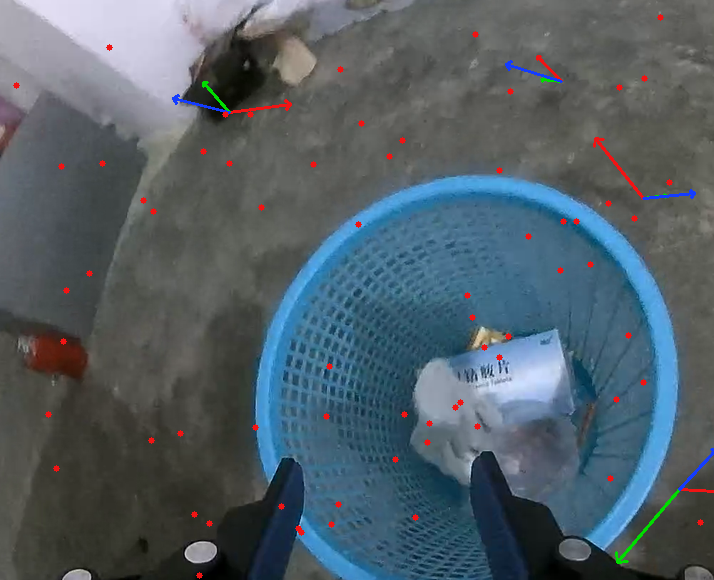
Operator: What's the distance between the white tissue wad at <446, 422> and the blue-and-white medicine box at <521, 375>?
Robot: Looks like 7.3 centimetres.
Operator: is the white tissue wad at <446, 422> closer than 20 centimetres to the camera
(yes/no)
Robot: no
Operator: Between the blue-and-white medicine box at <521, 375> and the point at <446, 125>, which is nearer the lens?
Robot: That would be the blue-and-white medicine box at <521, 375>.
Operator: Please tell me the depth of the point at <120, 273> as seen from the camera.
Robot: Approximately 95.0 centimetres.
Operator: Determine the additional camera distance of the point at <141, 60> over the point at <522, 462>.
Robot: 59.3 centimetres behind.
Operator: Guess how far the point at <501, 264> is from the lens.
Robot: Its depth is about 31.1 centimetres.
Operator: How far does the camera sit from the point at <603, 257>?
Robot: It's 20.5 centimetres away.
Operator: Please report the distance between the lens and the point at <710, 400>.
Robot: I'd estimate 29.1 centimetres.
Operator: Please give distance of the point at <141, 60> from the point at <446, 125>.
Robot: That's roughly 84.5 centimetres.
